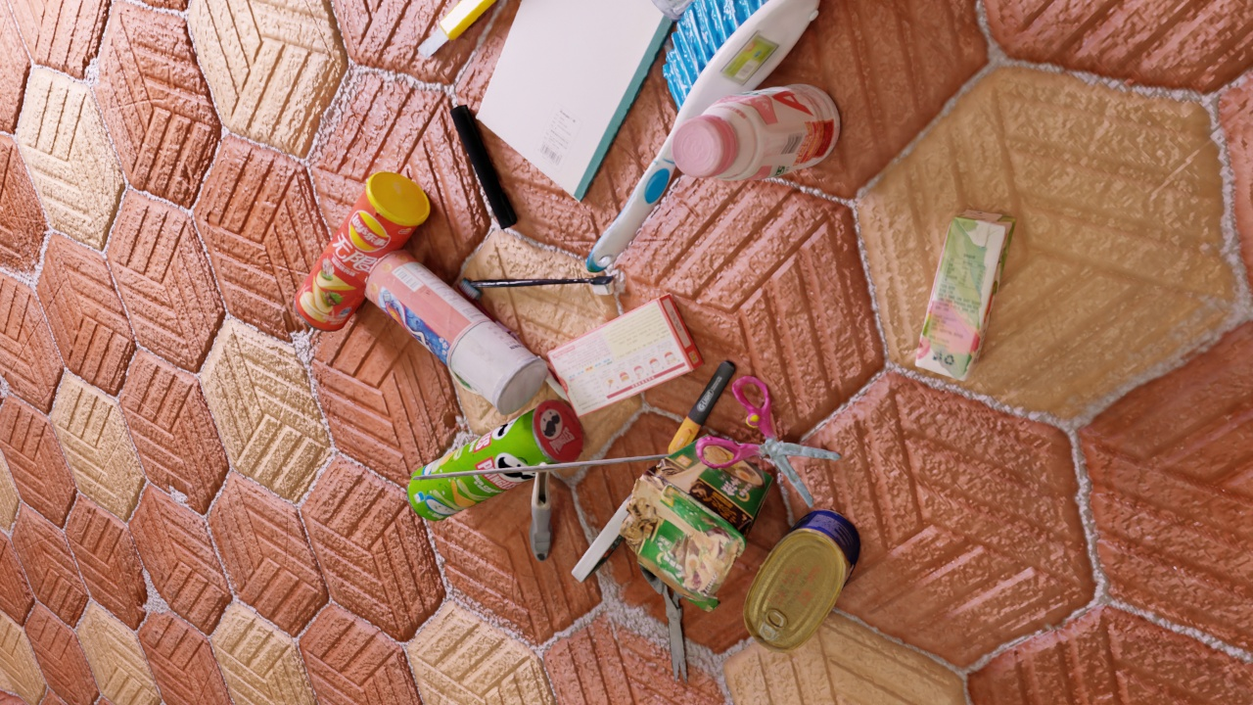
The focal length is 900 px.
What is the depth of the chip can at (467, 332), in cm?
95.7
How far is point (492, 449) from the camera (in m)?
0.971
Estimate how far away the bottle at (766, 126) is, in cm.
66.6
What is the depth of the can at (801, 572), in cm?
84.7
